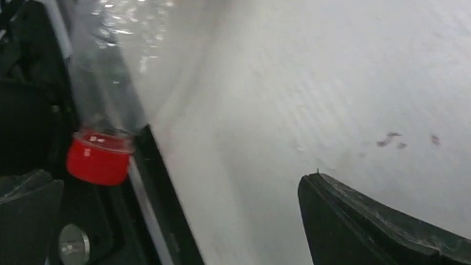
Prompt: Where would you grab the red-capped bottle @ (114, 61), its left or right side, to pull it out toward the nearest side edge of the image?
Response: left

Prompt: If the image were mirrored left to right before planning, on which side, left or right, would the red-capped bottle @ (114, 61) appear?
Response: right

